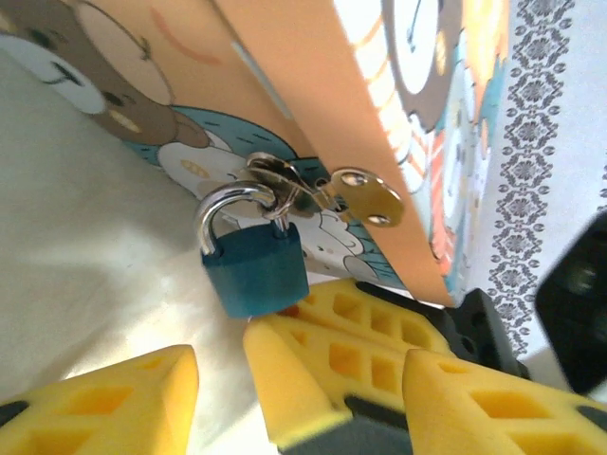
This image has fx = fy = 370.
Q: From where the camera is, is the padlock near column 254, row 270 the more distant one compared to pixel column 515, row 305? Return a boolean.
A: false
Q: 3 in — is pixel column 358, row 296 closer than that to the camera? Return a boolean.
A: false
Q: Is it pixel column 560, row 232 or pixel column 387, row 415 that's farther from the camera? Answer in a sentence.
A: From the camera's viewpoint, the farther of pixel column 560, row 232 and pixel column 387, row 415 is pixel column 560, row 232.
